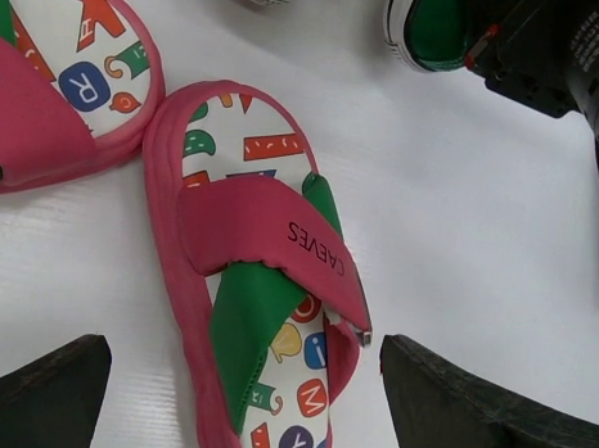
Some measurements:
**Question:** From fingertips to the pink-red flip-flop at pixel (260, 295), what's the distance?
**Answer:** That's about 74 millimeters.

